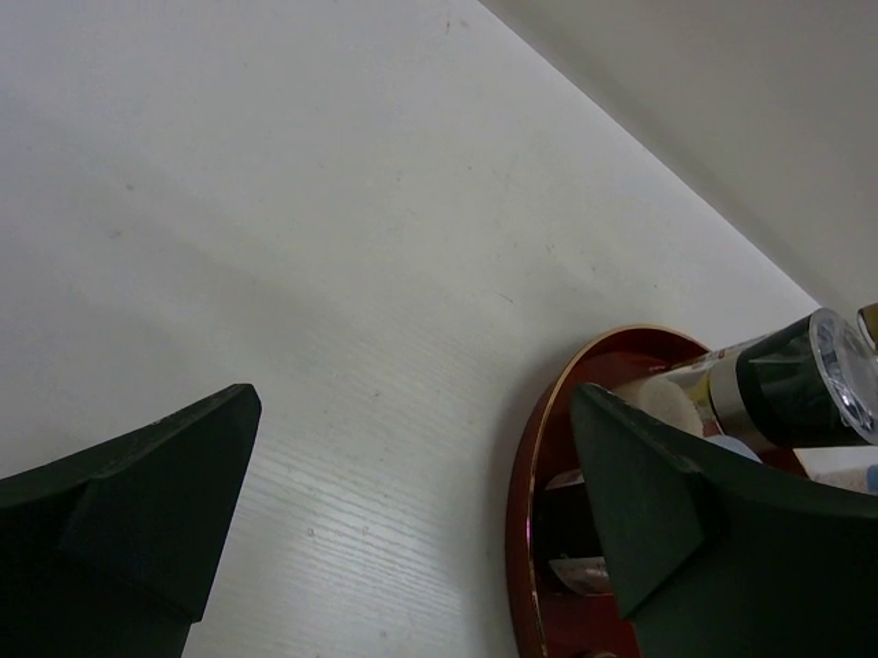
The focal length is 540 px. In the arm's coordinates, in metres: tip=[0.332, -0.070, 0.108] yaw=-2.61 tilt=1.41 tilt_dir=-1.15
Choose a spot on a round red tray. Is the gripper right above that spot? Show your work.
Round red tray: at (559, 624)
Going straight down, the gripper lands at: (288, 469)
Error right in the image: about 0.143 m
Error up in the image: about -0.059 m
Image right, in the arm's axes = (cos(yaw), sin(yaw)) = (cos(-2.61), sin(-2.61)) = (-0.862, -0.507)
Image up, in the arm's axes = (-sin(yaw), cos(yaw)) = (0.507, -0.862)
Move = error right * image right + error up * image up = 0.143 * (-0.862, -0.507) + (-0.059) * (0.507, -0.862) = (-0.153, -0.022) m
Goal = tip + move = (0.332, -0.070) + (-0.153, -0.022) = (0.179, -0.092) m
Length of the move = sqrt((-0.153)^2 + (-0.022)^2) = 0.155 m
Lined up (within 0.02 m)? 0.155 >= 0.02, so no
